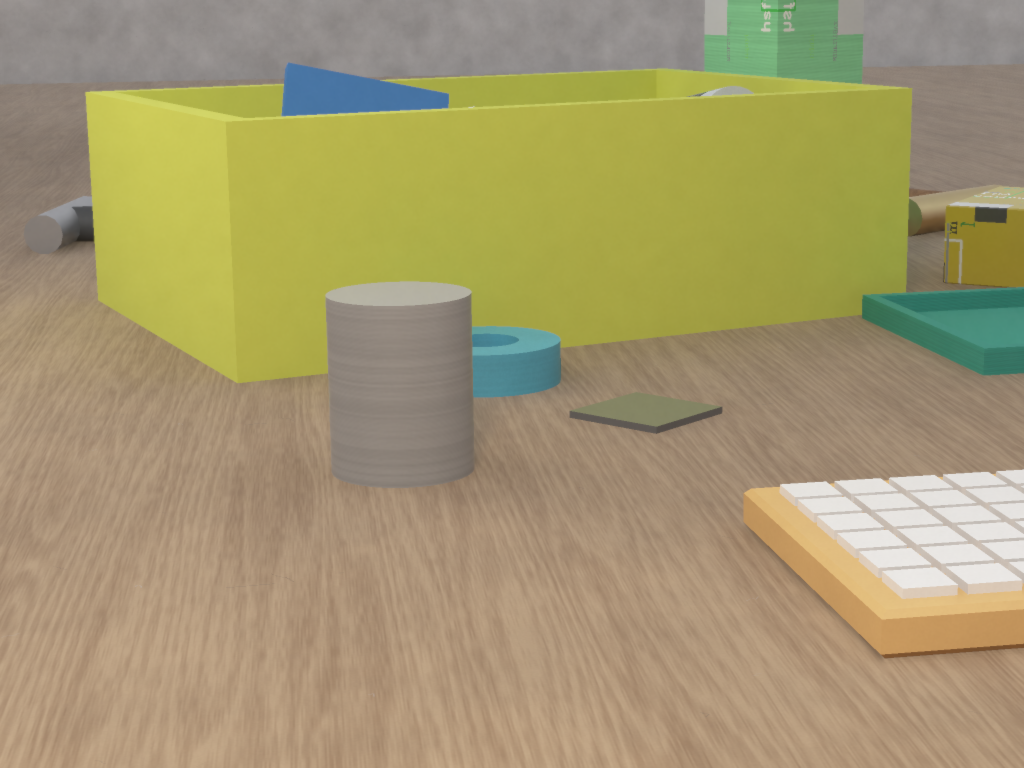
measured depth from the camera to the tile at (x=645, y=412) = 79.7 cm
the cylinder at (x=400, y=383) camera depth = 68.9 cm
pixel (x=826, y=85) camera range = 106.2 cm
